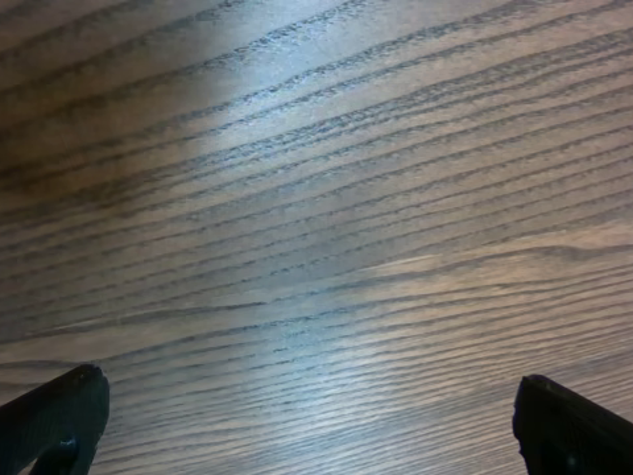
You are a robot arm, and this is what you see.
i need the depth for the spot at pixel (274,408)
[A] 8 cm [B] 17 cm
[B] 17 cm
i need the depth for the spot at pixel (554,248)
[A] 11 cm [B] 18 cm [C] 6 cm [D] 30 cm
[B] 18 cm
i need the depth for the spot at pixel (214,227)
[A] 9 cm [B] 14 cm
[B] 14 cm
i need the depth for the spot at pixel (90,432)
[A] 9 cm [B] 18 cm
[A] 9 cm
